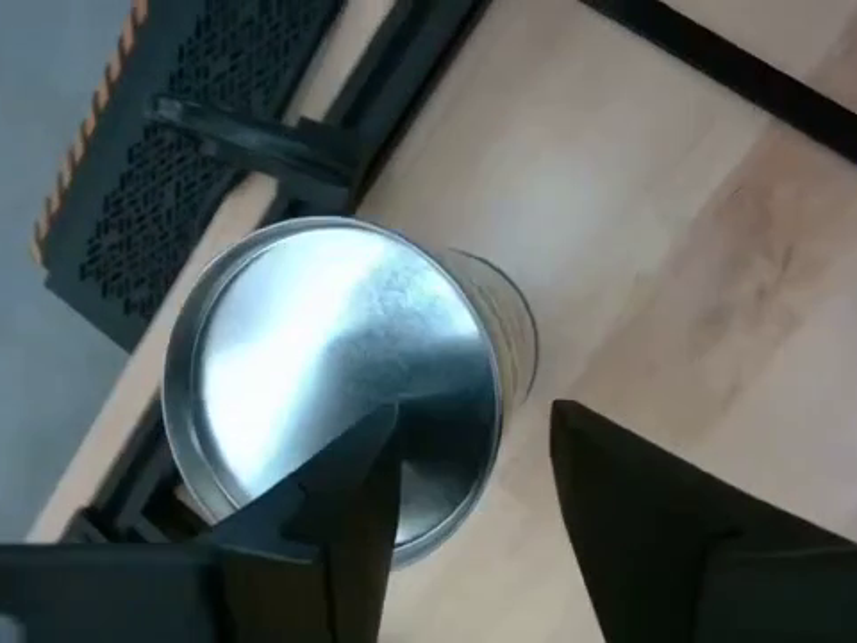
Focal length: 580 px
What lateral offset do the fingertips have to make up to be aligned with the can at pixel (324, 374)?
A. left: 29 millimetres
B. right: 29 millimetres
A
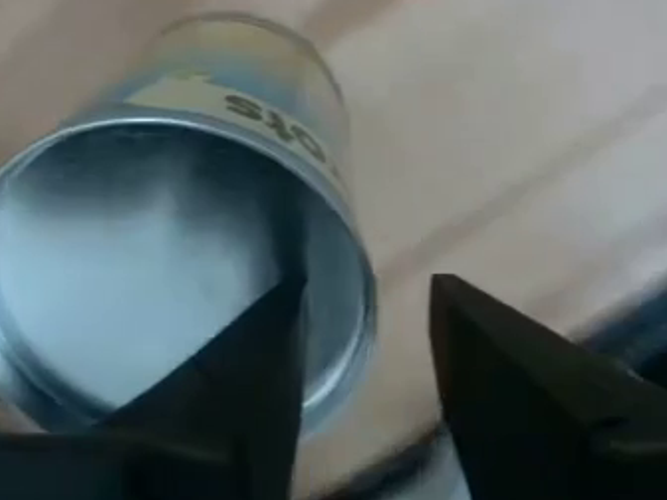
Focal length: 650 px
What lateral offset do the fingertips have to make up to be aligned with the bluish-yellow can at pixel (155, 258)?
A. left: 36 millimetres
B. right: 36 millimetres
A
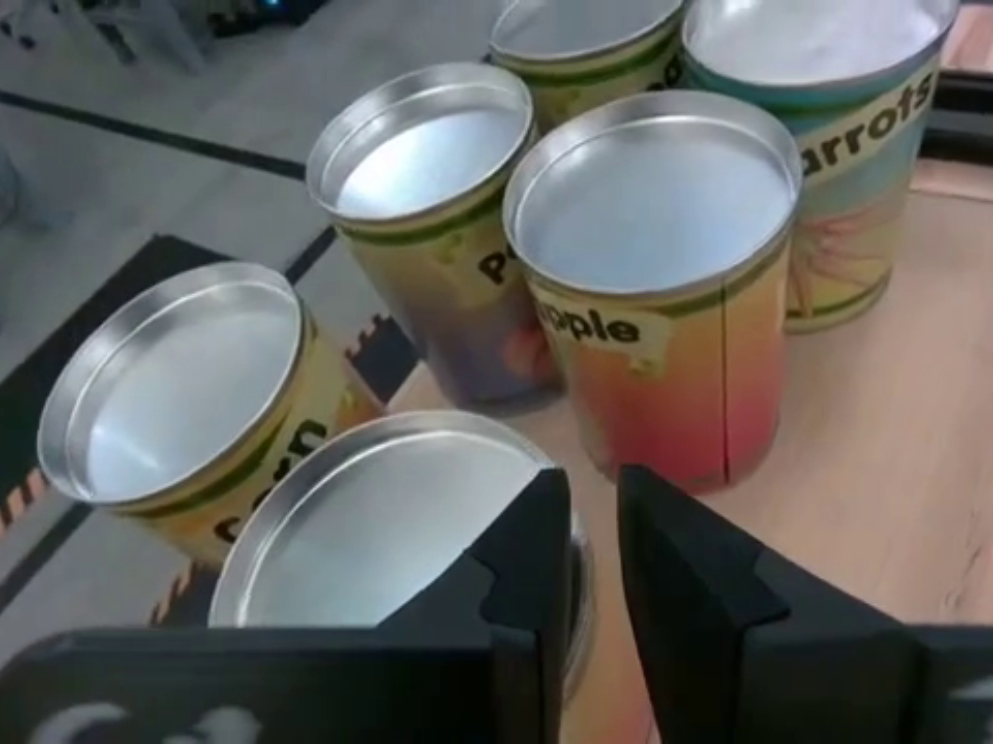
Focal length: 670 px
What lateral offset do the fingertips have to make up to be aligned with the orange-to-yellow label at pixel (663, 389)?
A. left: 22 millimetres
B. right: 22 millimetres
B
